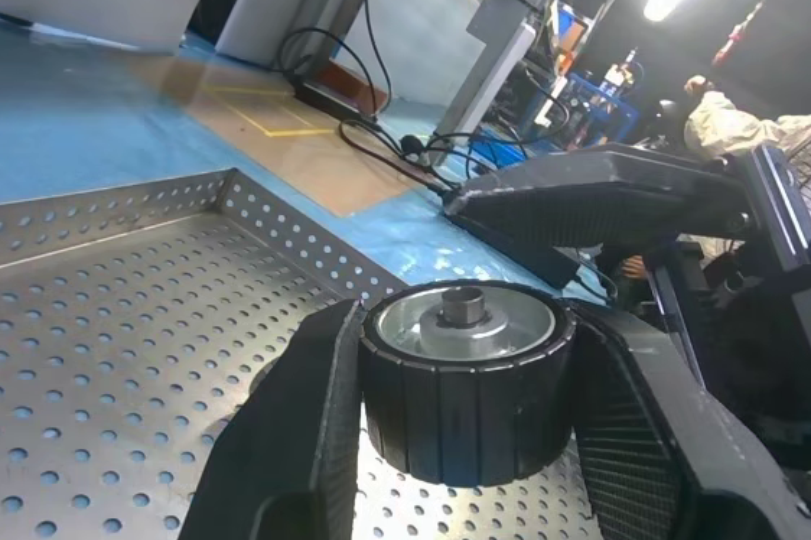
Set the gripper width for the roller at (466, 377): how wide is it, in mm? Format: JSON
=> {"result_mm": 34}
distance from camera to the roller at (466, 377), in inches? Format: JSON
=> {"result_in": 3.4}
